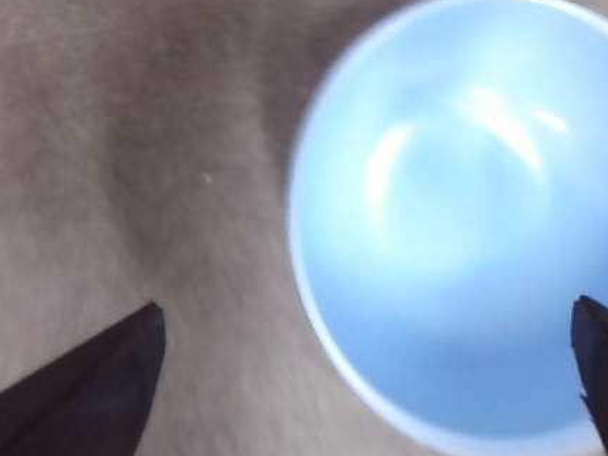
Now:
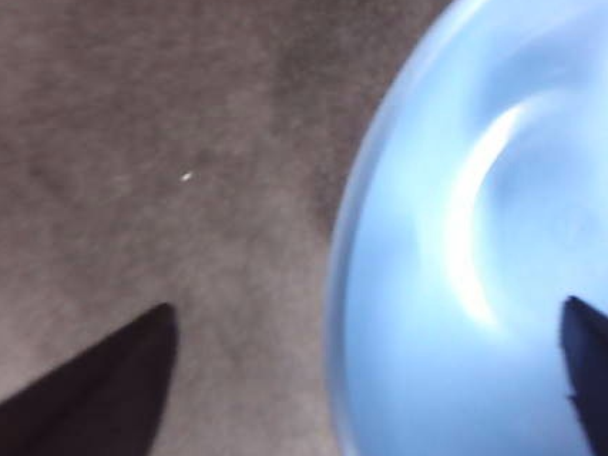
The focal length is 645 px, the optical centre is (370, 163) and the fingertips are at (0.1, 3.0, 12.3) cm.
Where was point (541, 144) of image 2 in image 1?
[422, 148]
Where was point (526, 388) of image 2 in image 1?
[430, 301]
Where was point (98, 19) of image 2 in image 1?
[157, 83]
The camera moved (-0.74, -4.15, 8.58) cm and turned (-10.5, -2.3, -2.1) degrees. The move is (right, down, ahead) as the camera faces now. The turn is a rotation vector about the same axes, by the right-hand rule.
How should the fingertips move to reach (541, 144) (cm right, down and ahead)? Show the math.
In image 1: (422, 148)
Lens distortion: small
With the camera's turn undone = (422, 148) rotated by (10.5, 2.3, 2.1) degrees = (452, 30)
Parallax in y = 30 − 144 = -114 px
Pixels from centre = 30 − 163 = -133 px
Depth = (focal length × move down − pixels from centre × move ahead) ÷ parallax = (645 × (-4.15) − (-133) × 8.58) ÷ (-114) = (-2676.75 − (-1141.14)) ÷ (-114) = -1535.61 ÷ (-114) = 13.5 cm
Right of the camera = (x − centre x) × depth ÷ focal length = (541 − 370) × 13.5 ÷ 645 = 3.6 cm
Down from the camera = (y − centre y) × depth ÷ focal length = (144 − 163) × 13.5 ÷ 645 = -0.4 cm
From the fingertips = (right, down, depth) − fingertips = (3.6, -0.4, 13.5) − (0.1, 3.0, 12.3) = (3.5, -3.4, 1.2) cm
Between the fingers? no
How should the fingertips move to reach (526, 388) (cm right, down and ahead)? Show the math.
In image 1: (430, 301)
Lens distortion: small
With the camera's turn undone = (430, 301) rotated by (10.5, 2.3, 2.1) degrees = (452, 184)
Parallax in y = 184 − 388 = -204 px
Pixels from centre = 184 − 163 = 21 px
Depth = (focal length × move down − pixels from centre × move ahead) ÷ parallax = (645 × (-4.15) − 21 × 8.58) ÷ (-204) = (-2676.75 − 180.18) ÷ (-204) = -2856.93 ÷ (-204) = 14.0 cm
Right of the camera = (x − centre x) × depth ÷ focal length = (526 − 370) × 14.0 ÷ 645 = 3.4 cm
Down from the camera = (y − centre y) × depth ÷ focal length = (388 − 163) × 14.0 ÷ 645 = 4.9 cm
From the fingertips = (right, down, depth) − fingertips = (3.4, 4.9, 14.0) − (0.1, 3.0, 12.3) = (3.3, 1.9, 1.7) cm
Between the fingers? no
